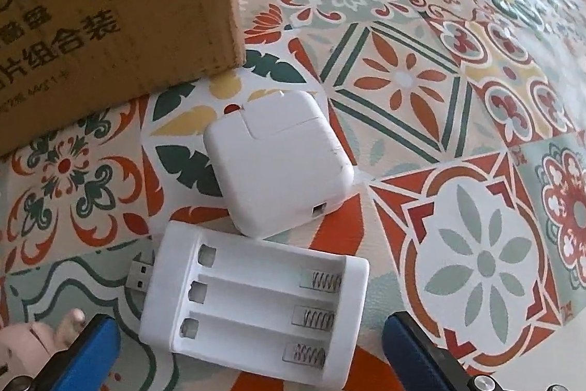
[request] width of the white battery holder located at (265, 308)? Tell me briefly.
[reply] That'd be about 4.6 centimetres.
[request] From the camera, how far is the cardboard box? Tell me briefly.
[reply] About 7.0 centimetres.
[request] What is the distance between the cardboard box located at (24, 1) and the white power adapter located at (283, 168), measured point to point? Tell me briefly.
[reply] They're about 11.3 centimetres apart.
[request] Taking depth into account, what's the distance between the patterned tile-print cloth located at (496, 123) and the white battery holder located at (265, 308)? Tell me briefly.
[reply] My estimate is 15.4 centimetres.
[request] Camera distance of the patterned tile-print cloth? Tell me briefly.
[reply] Its depth is about 12.8 centimetres.
